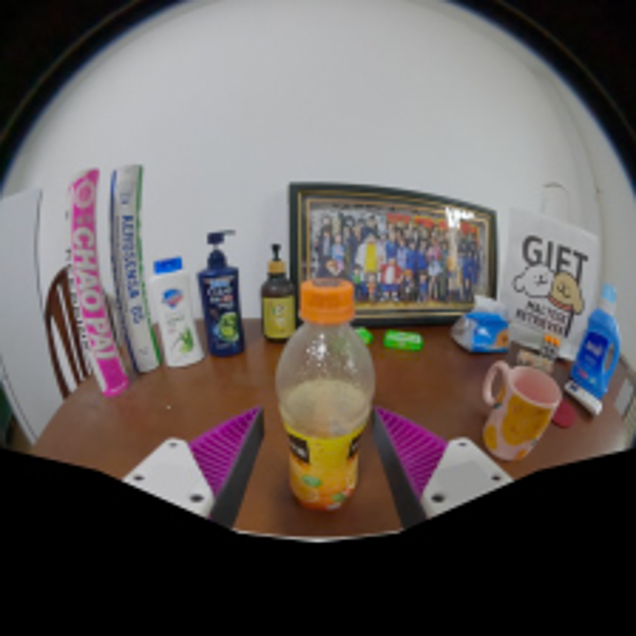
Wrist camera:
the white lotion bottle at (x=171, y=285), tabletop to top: 19.5cm.
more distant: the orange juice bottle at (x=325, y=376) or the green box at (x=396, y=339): The green box.
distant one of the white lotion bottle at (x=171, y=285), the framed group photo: The framed group photo.
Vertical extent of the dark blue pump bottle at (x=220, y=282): 18.1cm.
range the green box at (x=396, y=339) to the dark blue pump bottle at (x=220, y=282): 37.0cm.
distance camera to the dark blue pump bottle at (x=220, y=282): 42.0cm.
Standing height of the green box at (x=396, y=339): 2.4cm.
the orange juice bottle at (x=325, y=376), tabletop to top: 21.2cm.
